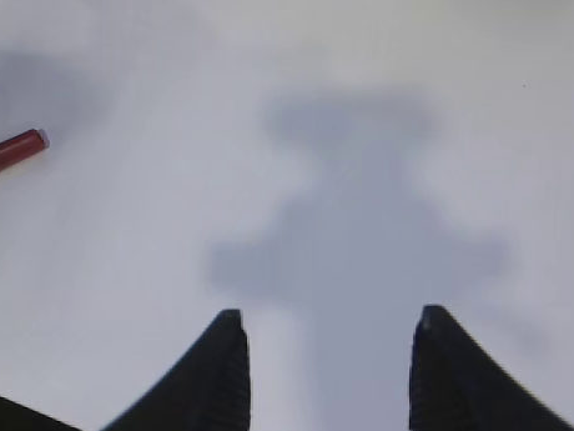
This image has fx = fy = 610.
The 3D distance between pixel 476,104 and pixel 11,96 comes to 276 mm.
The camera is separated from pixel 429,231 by 352 mm.
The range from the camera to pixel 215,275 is 348 mm.
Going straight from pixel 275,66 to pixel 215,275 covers 131 mm.
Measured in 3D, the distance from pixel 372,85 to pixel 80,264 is 198 mm.
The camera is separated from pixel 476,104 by 369 mm.
